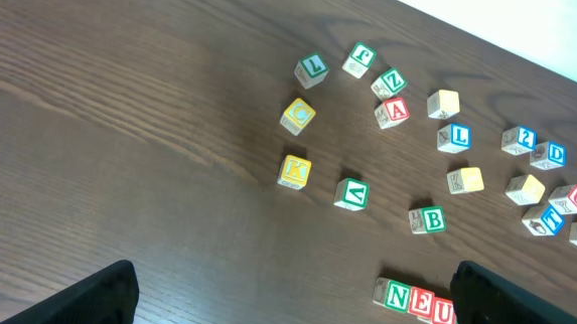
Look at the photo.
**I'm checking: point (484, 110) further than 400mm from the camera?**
yes

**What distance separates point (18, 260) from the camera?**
328mm

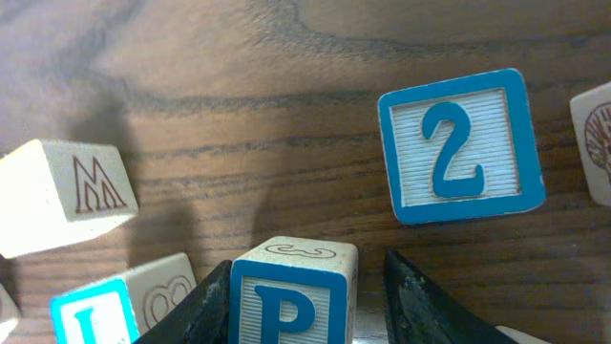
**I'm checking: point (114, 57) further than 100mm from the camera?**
yes

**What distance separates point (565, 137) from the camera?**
86mm

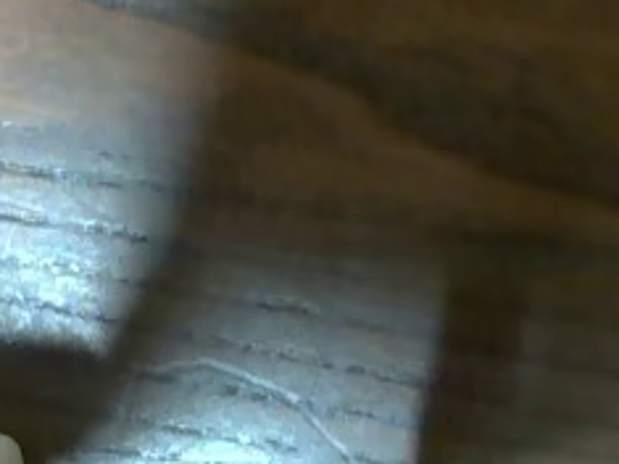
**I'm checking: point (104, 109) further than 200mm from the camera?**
no

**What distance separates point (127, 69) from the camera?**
89mm

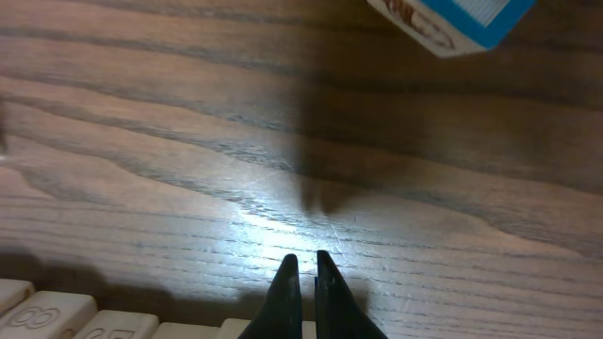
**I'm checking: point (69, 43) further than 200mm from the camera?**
no

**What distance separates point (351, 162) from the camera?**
105mm

